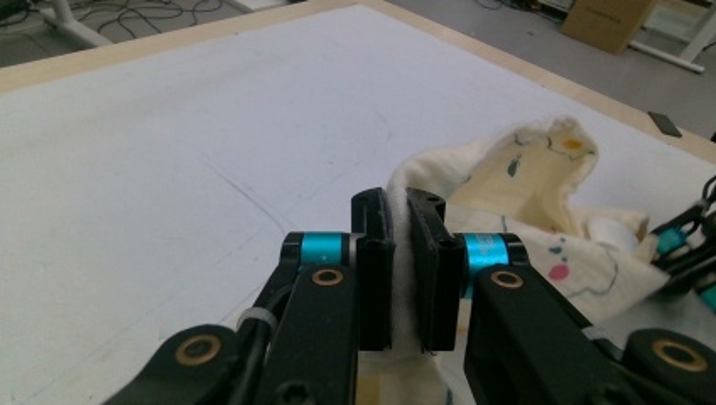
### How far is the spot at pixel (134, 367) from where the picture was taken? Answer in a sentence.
That's 14.1 cm.

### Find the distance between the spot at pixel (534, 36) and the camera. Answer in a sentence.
That's 252.1 cm.

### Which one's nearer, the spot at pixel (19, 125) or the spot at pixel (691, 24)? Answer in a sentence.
The spot at pixel (19, 125) is nearer the lens.

